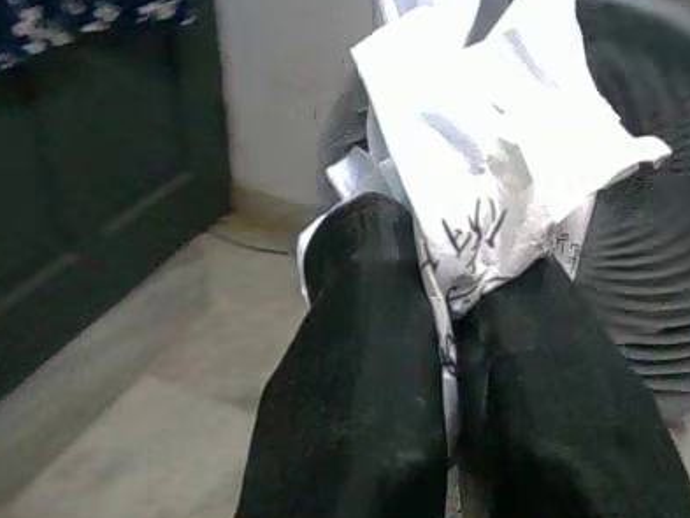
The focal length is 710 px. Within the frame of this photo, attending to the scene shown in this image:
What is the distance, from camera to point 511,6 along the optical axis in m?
0.092

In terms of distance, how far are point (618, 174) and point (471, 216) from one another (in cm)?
2.2

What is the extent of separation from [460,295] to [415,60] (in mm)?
32

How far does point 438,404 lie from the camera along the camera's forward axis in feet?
0.208

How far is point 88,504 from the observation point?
3.268 feet

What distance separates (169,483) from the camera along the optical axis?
3.342ft

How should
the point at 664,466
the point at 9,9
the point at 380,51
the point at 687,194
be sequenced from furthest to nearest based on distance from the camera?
the point at 9,9 → the point at 687,194 → the point at 380,51 → the point at 664,466

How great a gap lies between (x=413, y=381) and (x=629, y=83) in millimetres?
322

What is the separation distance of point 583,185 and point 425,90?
0.071 feet

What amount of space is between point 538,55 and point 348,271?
0.131ft

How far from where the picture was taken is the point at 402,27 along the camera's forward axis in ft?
0.295

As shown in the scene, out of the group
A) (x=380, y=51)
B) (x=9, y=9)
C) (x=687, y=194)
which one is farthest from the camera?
(x=9, y=9)

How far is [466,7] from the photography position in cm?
9.2

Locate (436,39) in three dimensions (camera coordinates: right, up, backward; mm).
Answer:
(12, 28, -89)

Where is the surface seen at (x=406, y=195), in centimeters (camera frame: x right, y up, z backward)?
(0.7, 0.7, -7.9)

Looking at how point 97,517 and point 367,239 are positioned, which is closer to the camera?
point 367,239

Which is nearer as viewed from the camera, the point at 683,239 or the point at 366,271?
the point at 366,271

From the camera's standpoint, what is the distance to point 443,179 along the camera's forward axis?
7.8cm

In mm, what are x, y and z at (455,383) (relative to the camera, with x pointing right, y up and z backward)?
(11, -12, -73)

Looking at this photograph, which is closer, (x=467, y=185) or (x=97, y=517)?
(x=467, y=185)

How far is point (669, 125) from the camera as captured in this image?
0.342 meters

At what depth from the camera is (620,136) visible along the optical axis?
86 millimetres

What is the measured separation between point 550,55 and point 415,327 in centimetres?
4.5
